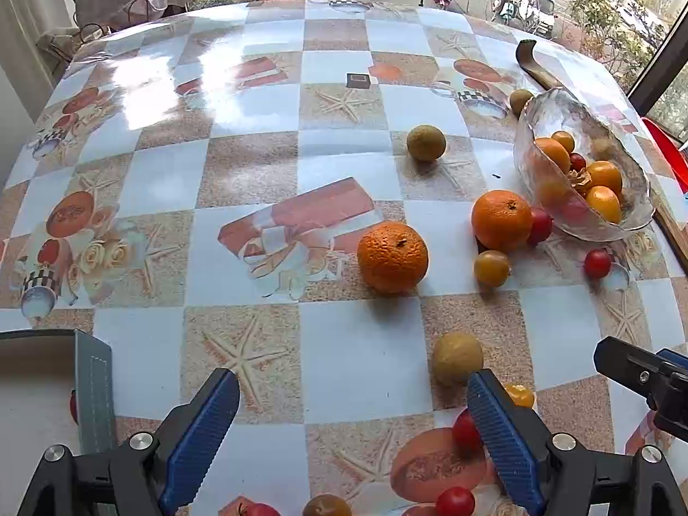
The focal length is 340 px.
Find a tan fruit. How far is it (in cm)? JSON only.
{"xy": [456, 357], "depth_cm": 15.2}
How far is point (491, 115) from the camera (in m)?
0.25
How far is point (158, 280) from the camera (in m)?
0.18
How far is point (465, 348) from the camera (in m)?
0.15
